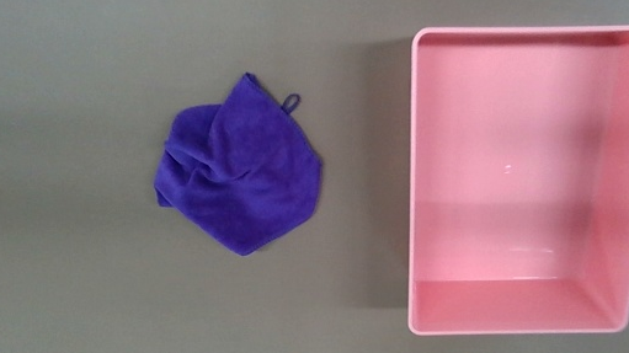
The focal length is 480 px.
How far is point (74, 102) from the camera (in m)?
0.542
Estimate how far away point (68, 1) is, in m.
0.504
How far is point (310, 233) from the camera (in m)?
0.596
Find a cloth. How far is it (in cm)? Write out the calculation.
Location: (239, 162)
Edge pixels: (202, 106), (279, 236)
Size in pixels = sqrt((279 - 202)^2 + (236 - 106)^2) = 151 px
Actual size: about 17.8 cm
Distance from the camera = focal length * actual size / size in pixels = 480 * 17.8 / 151 = 56.6 cm
